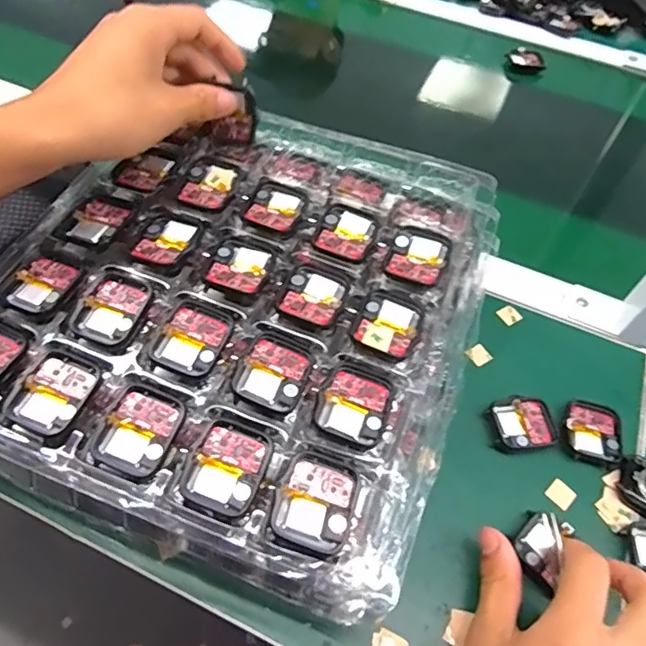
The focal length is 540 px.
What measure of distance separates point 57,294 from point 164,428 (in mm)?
110

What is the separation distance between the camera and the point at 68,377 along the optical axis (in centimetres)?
28.2

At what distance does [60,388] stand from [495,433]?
27.6cm

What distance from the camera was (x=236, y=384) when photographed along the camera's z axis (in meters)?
0.29

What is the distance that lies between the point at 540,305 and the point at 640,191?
45.1 cm

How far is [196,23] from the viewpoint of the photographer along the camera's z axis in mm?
337

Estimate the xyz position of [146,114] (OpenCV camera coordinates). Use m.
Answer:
(-0.107, -0.126, 0.324)

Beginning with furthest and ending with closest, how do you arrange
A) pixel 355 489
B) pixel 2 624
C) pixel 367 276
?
pixel 2 624
pixel 367 276
pixel 355 489

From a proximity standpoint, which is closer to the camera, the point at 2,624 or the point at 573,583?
the point at 573,583

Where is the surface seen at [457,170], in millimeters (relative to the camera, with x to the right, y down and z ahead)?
(95, -109, 382)

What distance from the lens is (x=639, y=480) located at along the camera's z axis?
35.5 cm

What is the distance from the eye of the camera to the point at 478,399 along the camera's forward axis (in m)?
0.39

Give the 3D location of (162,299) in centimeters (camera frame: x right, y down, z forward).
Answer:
(-9.4, -1.4, 31.1)

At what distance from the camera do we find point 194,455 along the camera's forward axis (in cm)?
26.4

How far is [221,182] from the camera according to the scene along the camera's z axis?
0.36 metres

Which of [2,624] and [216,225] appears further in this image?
[2,624]

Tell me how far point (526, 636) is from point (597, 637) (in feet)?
0.10

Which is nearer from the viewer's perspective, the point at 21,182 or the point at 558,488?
the point at 21,182

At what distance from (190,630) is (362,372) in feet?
2.72

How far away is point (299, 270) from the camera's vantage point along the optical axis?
0.33 metres

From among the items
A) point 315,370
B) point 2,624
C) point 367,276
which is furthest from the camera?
point 2,624

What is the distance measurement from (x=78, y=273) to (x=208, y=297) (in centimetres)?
8.2

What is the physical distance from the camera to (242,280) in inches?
12.49
